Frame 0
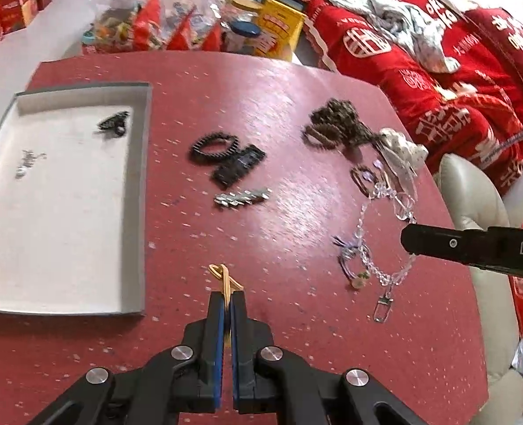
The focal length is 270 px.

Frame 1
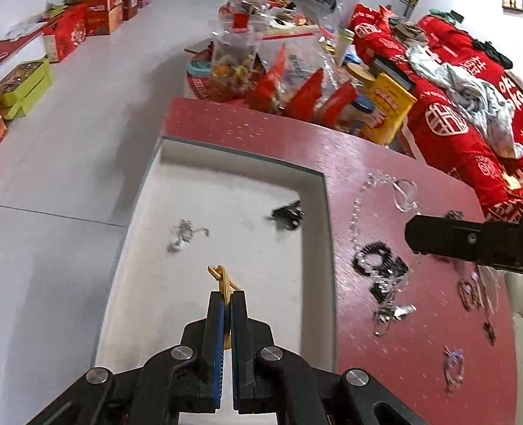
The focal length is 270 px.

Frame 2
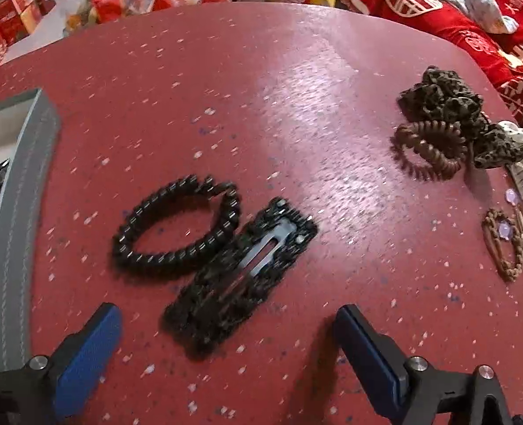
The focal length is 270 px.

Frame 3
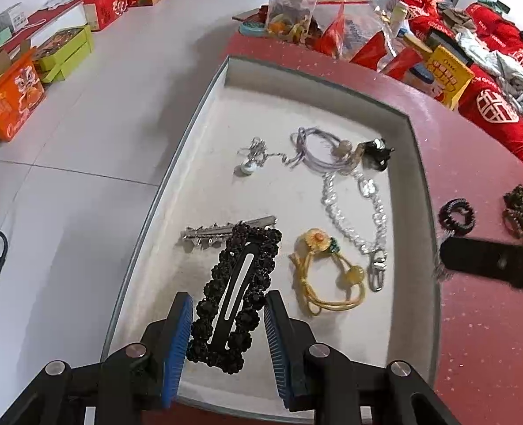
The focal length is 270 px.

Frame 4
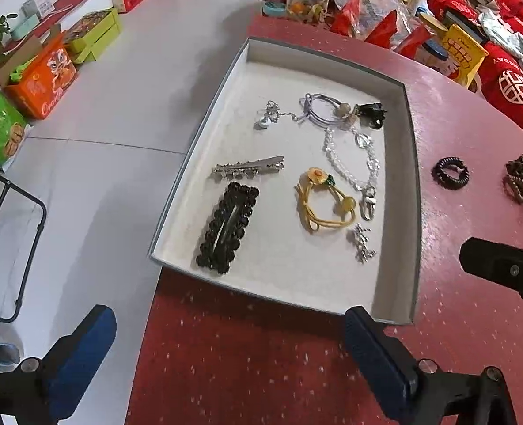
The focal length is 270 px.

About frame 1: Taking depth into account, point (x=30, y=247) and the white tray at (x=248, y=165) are 858 millimetres apart.
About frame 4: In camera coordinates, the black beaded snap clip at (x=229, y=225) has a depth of 222 millimetres.
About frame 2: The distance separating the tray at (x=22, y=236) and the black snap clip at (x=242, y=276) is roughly 115 millimetres.
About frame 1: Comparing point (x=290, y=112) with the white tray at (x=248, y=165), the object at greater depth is point (x=290, y=112).
